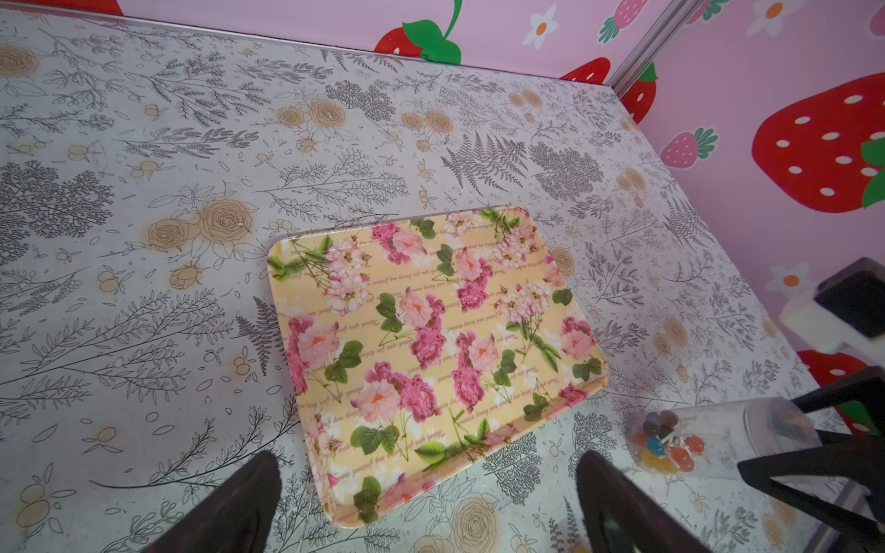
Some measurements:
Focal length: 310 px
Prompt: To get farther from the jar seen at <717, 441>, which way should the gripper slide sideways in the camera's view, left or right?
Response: Left

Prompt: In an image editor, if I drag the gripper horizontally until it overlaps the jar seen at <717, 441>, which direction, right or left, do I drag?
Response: Right

